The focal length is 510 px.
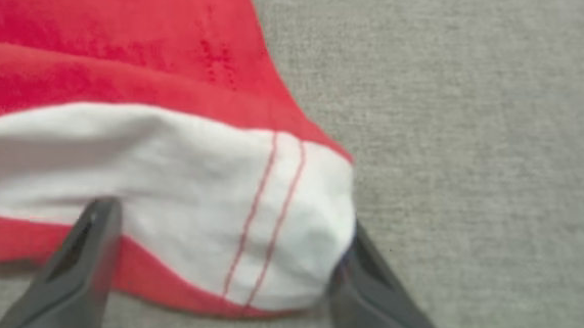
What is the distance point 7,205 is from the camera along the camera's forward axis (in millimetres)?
103

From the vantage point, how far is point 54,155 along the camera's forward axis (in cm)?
9.8

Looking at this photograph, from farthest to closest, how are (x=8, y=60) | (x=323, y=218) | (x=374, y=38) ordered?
(x=374, y=38) → (x=8, y=60) → (x=323, y=218)

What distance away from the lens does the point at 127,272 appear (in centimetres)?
10.3

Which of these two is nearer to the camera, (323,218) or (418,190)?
(323,218)

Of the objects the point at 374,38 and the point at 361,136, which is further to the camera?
the point at 374,38

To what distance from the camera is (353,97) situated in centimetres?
13.8

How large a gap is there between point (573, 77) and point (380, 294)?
9.8cm

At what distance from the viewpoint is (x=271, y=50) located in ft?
0.483

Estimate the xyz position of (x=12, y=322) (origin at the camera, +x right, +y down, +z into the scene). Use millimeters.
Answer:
(-42, 24, 69)

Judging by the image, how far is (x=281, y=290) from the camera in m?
0.099

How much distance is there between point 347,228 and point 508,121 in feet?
0.204

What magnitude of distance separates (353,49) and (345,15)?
0.61 inches

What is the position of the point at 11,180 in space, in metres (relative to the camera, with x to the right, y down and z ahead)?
(-0.060, 0.003, 0.101)

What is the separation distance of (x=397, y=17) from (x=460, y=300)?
0.090m

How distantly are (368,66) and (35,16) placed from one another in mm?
95

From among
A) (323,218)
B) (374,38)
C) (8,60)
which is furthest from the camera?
(374,38)

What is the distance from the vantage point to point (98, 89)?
11.9 centimetres

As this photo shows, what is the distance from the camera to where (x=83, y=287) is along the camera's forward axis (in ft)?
0.257

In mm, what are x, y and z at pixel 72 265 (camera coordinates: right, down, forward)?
(-39, 18, 84)

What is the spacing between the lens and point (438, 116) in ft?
0.445

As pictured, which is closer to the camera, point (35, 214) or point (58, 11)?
point (35, 214)
